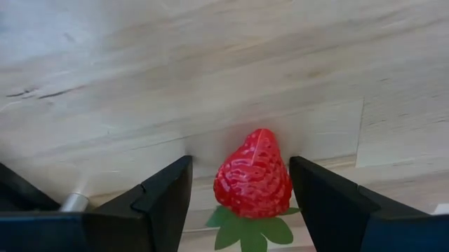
[request] The gripper tips — how far from the strawberry seen at (252, 177)?
A. 0.021 metres
B. 0.010 metres
C. 0.005 metres
[reply] A.
